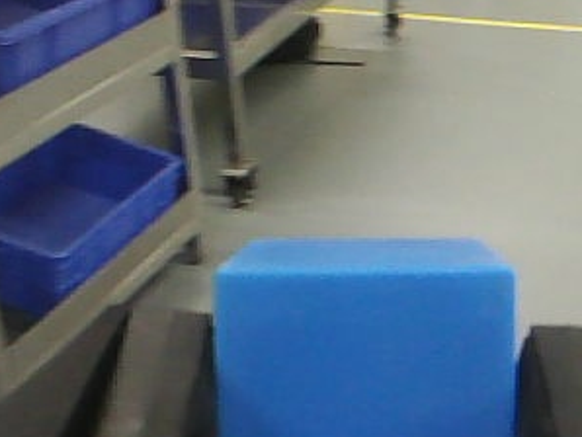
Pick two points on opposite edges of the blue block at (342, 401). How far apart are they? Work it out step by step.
Actual size ≈ 3.3 cm
Edge pixels: (219, 401), (514, 401)
Apparent size = 514 − 219 = 295 px
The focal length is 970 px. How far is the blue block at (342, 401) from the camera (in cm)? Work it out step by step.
Depth = focal length × actual size / apparent size = 970 × 3.3 / 295 = 10.9 cm
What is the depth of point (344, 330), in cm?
10.6
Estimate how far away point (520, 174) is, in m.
2.447
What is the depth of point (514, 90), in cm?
298.5
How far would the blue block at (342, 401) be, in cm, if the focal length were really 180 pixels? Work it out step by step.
Depth = focal length × actual size / apparent size = 180 × 3.3 / 295 = 2.0 cm
